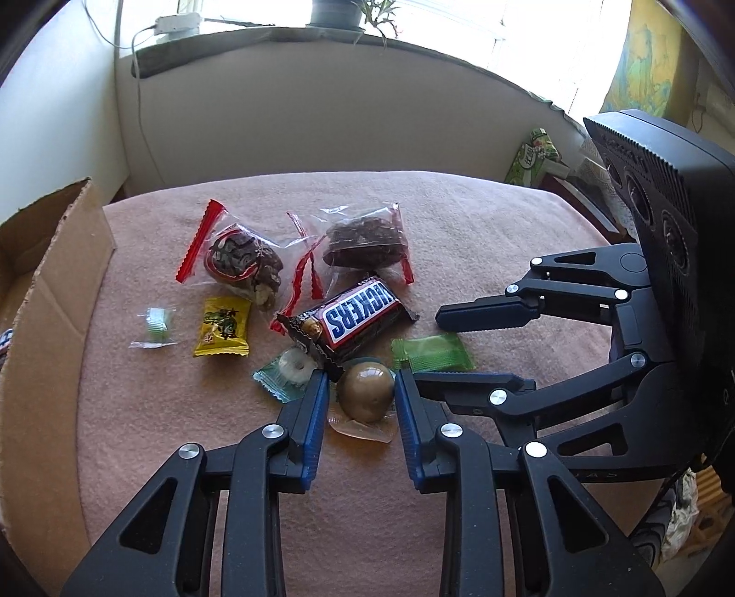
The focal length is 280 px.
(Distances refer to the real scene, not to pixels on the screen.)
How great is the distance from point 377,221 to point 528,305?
98 millimetres

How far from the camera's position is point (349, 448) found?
112mm

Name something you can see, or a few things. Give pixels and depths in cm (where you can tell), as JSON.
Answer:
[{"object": "cardboard box", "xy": [55, 275]}, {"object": "green packet", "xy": [432, 353], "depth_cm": 15.1}, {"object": "yellow candy", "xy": [223, 326], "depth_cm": 13.1}, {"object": "ring candy", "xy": [291, 367]}, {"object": "plant", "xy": [331, 11]}, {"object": "small green candy", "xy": [155, 318], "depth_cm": 11.9}]

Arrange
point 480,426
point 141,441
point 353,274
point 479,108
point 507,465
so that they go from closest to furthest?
point 507,465 < point 141,441 < point 480,426 < point 353,274 < point 479,108

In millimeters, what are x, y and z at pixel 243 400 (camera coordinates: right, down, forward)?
(-55, 44, 118)

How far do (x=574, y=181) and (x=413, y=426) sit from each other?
4.160 ft

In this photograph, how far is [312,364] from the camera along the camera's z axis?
0.427ft

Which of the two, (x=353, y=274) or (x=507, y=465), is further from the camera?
(x=353, y=274)

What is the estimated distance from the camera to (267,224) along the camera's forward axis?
0.20 meters

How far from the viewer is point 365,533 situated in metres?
0.09

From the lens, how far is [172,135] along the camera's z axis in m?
0.45

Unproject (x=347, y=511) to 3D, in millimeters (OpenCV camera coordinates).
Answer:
(-6, 84, 93)

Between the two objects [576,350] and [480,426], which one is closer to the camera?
[480,426]

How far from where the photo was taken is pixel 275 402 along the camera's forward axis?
0.395 ft

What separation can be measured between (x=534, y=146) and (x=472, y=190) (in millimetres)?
730

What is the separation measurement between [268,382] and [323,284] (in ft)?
0.22

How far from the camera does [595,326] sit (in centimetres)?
18.9

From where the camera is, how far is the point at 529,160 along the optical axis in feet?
2.45
